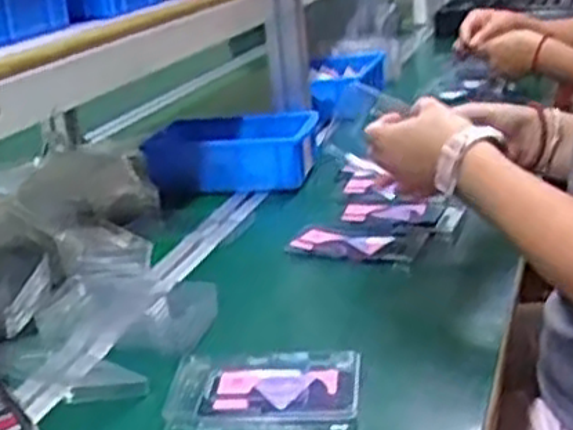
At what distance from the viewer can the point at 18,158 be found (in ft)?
3.77

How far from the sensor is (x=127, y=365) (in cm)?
64.3

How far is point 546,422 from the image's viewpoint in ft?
2.37

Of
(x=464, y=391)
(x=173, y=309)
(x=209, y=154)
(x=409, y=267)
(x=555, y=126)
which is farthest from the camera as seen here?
(x=209, y=154)

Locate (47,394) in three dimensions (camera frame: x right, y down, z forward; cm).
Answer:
(-15.4, 11.6, 57.3)

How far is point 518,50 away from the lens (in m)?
1.39

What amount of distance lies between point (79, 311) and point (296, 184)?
1.175ft

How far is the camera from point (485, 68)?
1.47 metres

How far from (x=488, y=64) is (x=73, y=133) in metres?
0.67

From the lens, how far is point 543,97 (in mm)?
1467

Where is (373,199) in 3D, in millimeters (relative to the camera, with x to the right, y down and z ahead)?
(90, -16, 932)

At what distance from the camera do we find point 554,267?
615 mm

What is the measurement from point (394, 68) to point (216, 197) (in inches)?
21.61

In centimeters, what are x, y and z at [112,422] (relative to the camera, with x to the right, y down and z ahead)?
(-11.2, 13.3, 57.0)

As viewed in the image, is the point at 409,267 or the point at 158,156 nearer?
the point at 409,267

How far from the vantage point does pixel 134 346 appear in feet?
2.20

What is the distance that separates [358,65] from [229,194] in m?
0.48

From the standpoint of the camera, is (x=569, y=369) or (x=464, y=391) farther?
(x=569, y=369)

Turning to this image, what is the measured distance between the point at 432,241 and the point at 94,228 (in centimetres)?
32.7

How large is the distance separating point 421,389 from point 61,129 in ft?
2.57

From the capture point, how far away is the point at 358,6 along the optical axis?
61.40 inches

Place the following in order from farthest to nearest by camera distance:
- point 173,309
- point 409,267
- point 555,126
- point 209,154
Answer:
point 209,154
point 555,126
point 409,267
point 173,309

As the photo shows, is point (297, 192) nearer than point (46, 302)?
No
